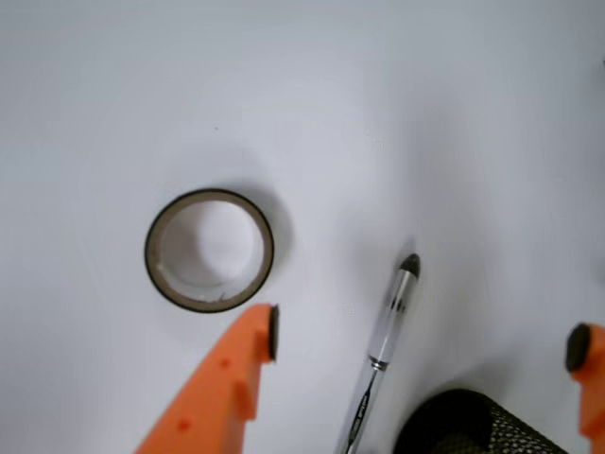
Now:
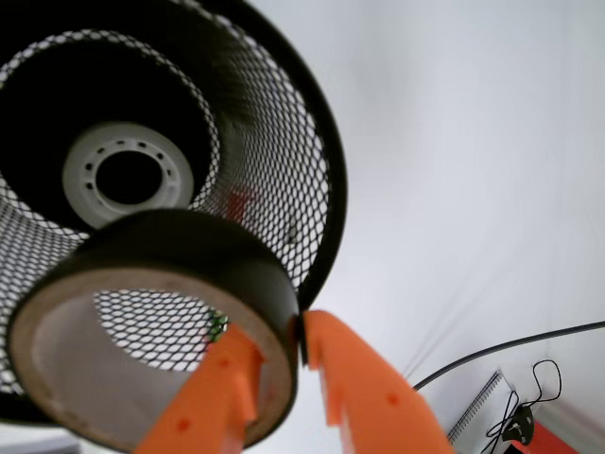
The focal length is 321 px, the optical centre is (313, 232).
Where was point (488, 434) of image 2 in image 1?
out of view
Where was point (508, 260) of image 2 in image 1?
out of view
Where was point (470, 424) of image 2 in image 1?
out of view
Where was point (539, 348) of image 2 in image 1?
out of view
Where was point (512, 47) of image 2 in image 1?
out of view
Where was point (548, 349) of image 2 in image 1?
out of view
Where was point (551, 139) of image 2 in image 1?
out of view
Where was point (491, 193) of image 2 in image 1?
out of view
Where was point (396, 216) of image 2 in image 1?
out of view
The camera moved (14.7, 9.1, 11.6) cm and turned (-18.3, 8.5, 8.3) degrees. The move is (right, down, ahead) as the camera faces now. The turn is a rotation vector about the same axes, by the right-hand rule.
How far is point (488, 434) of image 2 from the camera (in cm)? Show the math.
Match in image 1: out of view, so can't triangulate
Depth ≈ 65.1 cm
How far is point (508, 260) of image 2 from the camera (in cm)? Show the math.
Match in image 1: out of view, so can't triangulate
Depth ≈ 40.7 cm
